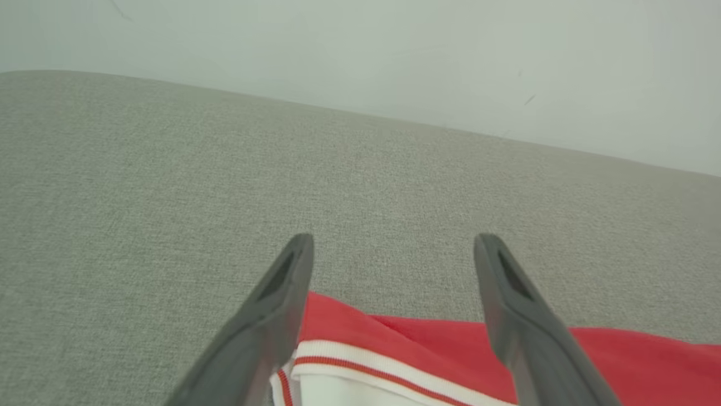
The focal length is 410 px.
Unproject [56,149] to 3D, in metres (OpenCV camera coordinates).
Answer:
(-0.214, -0.038, 0.291)

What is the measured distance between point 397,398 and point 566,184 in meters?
0.284

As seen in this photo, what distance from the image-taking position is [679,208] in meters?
0.388

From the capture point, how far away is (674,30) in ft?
1.762

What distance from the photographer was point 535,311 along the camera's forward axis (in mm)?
77

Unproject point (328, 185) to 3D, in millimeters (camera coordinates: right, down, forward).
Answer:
(-24, -13, 301)

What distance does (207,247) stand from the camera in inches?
9.39

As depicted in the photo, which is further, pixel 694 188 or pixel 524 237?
pixel 694 188

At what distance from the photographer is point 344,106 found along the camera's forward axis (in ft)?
1.940

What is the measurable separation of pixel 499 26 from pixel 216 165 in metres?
0.427

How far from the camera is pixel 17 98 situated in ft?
1.124

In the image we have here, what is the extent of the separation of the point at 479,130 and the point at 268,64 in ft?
1.072

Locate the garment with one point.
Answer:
(606, 366)

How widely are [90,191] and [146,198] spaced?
0.113 ft

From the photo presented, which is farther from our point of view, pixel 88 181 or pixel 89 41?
pixel 89 41

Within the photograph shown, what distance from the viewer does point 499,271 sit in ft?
0.290

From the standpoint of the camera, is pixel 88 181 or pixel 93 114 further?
pixel 93 114

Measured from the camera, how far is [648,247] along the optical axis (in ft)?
1.033
